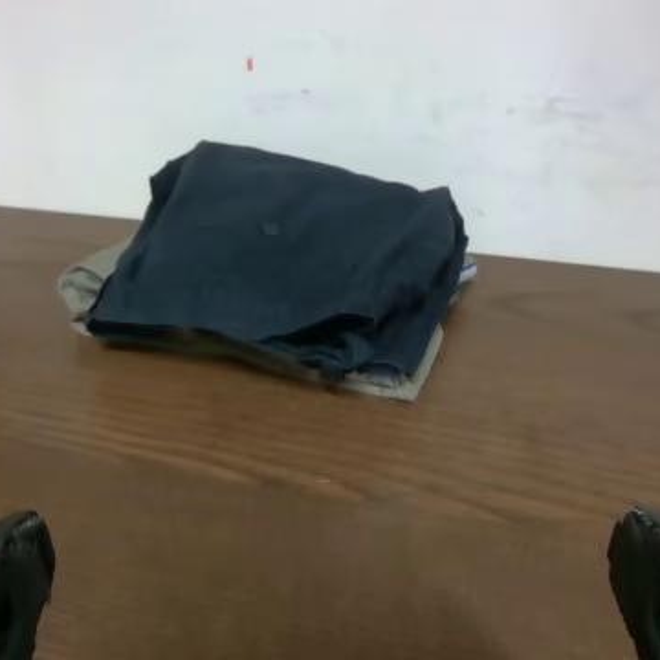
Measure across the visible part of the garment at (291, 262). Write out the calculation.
Physical span: about 24.7 cm
Opposite edges: (137, 235), (452, 291)
Apparent span = sqrt((452 - 137)^2 + (291 - 235)^2) = 320 px
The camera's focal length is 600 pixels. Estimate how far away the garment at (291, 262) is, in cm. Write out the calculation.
Distance = focal length * physical span / apparent span = 600 * 24.7 / 320 = 46.3 cm
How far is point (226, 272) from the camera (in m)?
0.402
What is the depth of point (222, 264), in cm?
40.8
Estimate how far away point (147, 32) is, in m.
0.553
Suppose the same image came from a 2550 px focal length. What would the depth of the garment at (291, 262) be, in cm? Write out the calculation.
Distance = focal length * physical span / apparent span = 2550 * 24.7 / 320 = 196.8 cm
